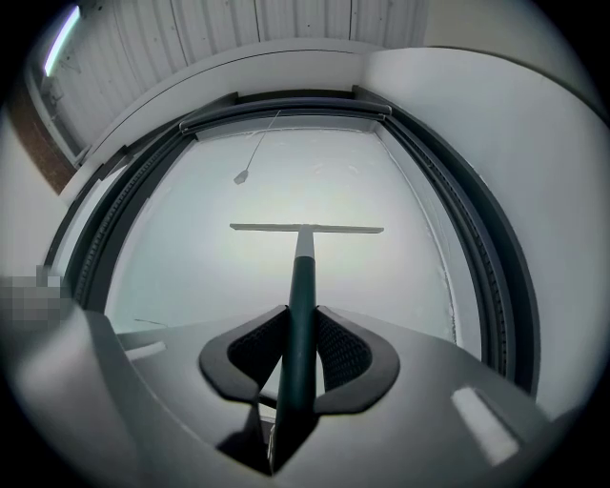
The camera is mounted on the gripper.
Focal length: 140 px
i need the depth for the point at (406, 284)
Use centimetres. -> 19.5 centimetres
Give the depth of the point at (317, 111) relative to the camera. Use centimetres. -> 38.3 centimetres
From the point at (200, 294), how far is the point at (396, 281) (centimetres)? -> 30.5 centimetres
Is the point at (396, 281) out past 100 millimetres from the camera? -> Yes
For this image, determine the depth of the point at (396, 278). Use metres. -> 0.200 metres
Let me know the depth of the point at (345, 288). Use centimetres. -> 19.6 centimetres
